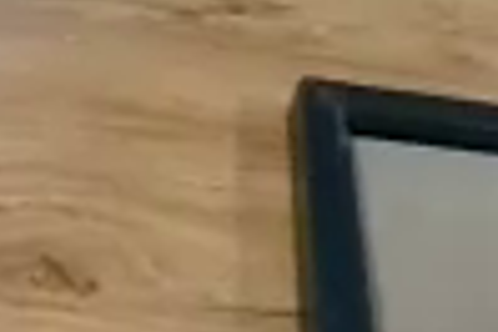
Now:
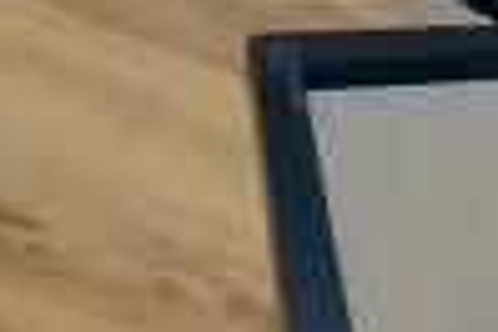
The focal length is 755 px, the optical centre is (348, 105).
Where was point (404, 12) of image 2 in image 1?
out of view
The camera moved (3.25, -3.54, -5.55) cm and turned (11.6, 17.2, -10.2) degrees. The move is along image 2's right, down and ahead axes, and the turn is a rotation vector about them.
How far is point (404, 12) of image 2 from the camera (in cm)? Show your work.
Match in image 1: out of view, so can't triangulate
Depth ≈ 78.6 cm
